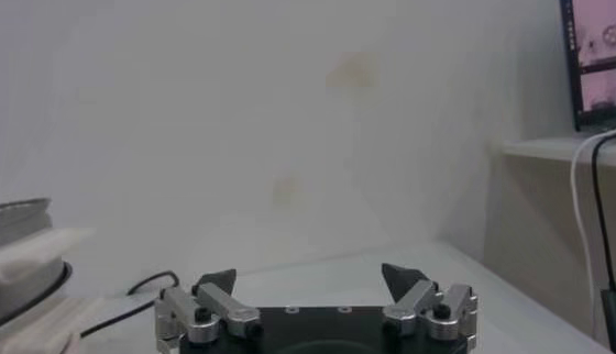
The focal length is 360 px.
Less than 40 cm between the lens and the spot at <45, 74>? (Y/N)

N.

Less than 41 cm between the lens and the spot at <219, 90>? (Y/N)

N.

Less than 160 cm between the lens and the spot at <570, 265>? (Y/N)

Y.

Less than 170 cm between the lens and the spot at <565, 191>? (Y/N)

Y.

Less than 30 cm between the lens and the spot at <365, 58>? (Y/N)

N.

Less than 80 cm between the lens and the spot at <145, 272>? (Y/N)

Y.

